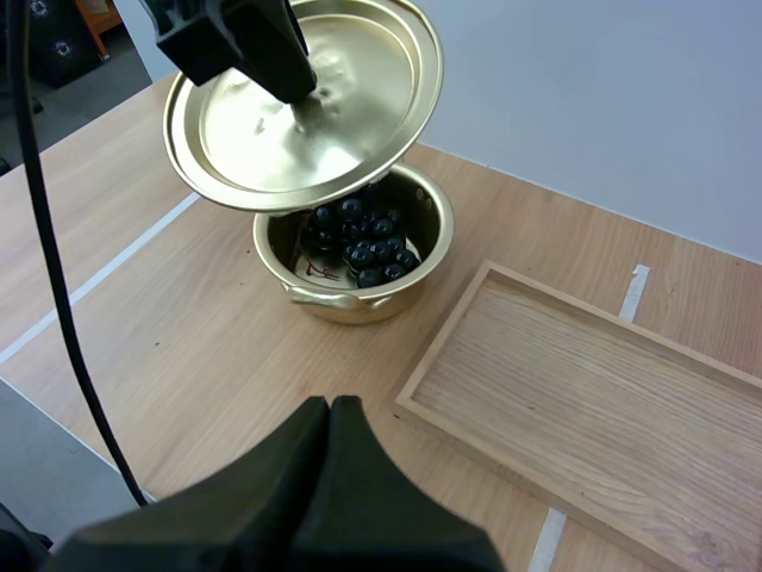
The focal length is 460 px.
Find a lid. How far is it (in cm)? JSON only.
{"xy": [253, 151], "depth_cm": 26.2}
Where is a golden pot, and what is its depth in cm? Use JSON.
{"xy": [335, 300], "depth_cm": 30.8}
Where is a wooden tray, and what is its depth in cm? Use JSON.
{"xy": [634, 431], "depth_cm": 33.6}
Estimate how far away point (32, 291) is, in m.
0.432
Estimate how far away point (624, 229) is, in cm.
46.8
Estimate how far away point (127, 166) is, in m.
0.539
